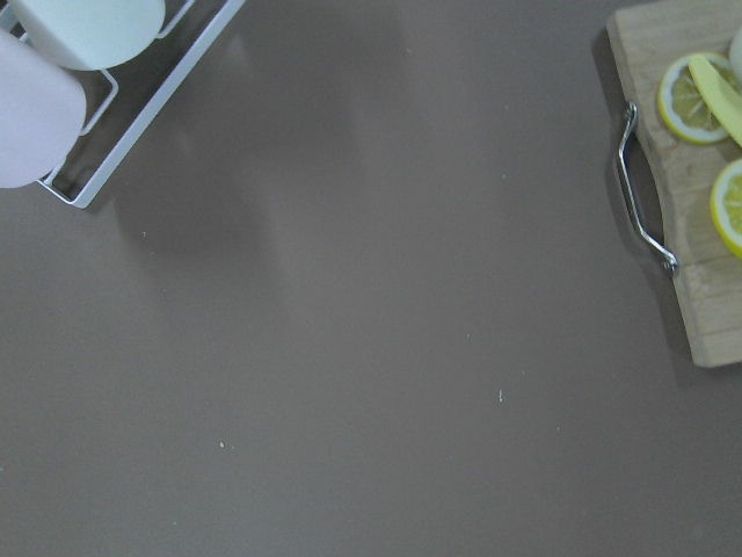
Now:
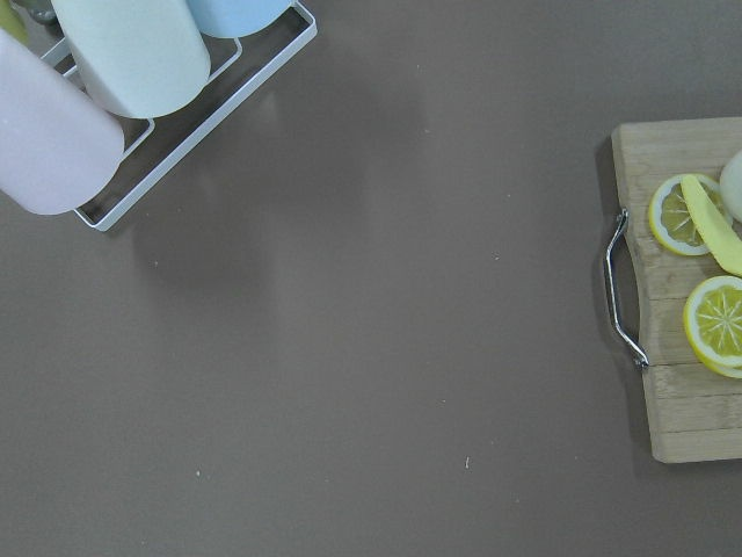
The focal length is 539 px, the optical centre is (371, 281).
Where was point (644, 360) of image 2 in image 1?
[673, 262]
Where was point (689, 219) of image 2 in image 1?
[702, 103]
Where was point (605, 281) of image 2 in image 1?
[621, 184]
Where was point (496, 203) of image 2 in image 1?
[494, 118]
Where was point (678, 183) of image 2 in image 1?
[686, 66]
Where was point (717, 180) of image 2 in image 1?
[726, 56]
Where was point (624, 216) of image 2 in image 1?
[632, 111]
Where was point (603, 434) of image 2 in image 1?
[638, 345]
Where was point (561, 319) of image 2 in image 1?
[579, 231]
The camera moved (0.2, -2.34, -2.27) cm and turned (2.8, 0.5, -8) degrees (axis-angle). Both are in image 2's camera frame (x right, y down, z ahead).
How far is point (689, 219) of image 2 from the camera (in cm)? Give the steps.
Same point in image 1: (702, 103)
Lens distortion: small
With the camera's turn undone = (702, 103) rotated by (-2.8, -0.5, 8) degrees = (711, 179)
Shift in y = 179 - 219 = -40 px
Pixels from centre = 179 - 281 = -102 px
Depth = (focal length · move down - pixels from centre · move ahead) / shift = (539 · (-2.34) - (-102) · (-2.27)) / (-40) = (-1261.26 - 231.54) / (-40) = -1492.8 / (-40) = 37.3 cm
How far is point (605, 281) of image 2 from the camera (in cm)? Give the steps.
Same point in image 1: (621, 184)
Lens distortion: small
With the camera's turn undone = (621, 184) rotated by (-2.8, -0.5, 8) degrees = (623, 246)
Shift in y = 246 - 281 = -35 px
Pixels from centre = 246 - 281 = -35 px
Depth = (focal length · move down - pixels from centre · move ahead) / shift = (539 · (-2.34) - (-35) · (-2.27)) / (-35) = (-1261.26 - 79.45) / (-35) = -1340.71 / (-35) = 38.3 cm
